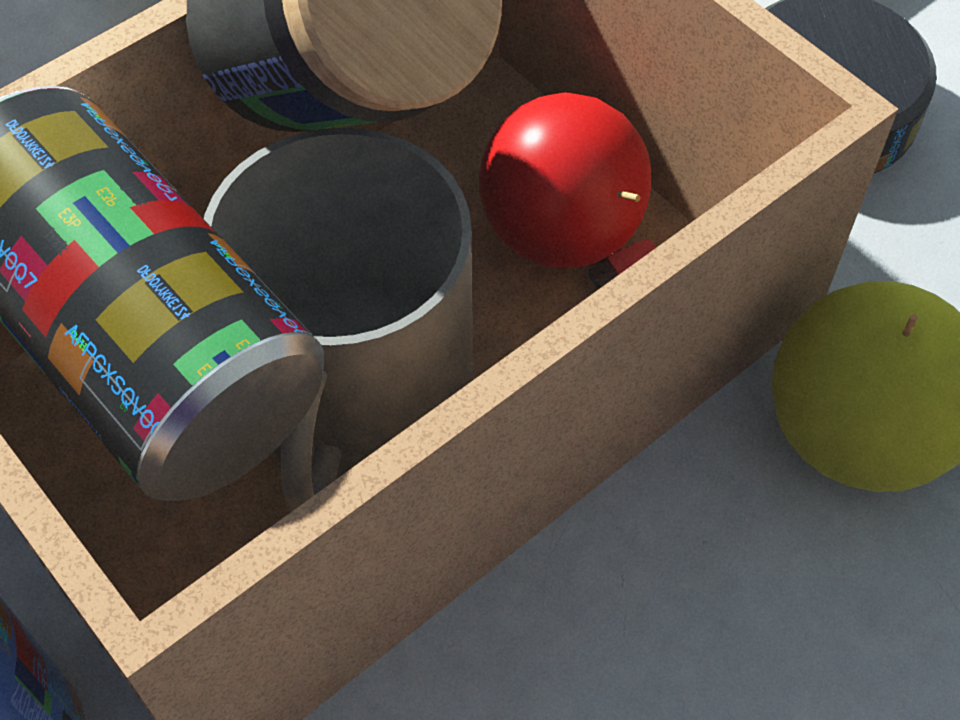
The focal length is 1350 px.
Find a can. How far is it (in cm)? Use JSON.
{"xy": [141, 304], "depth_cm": 37.1}
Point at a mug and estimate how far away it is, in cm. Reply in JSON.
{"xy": [355, 272], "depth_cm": 54.0}
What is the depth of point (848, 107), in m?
0.451
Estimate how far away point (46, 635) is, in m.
0.478
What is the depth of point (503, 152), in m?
0.516
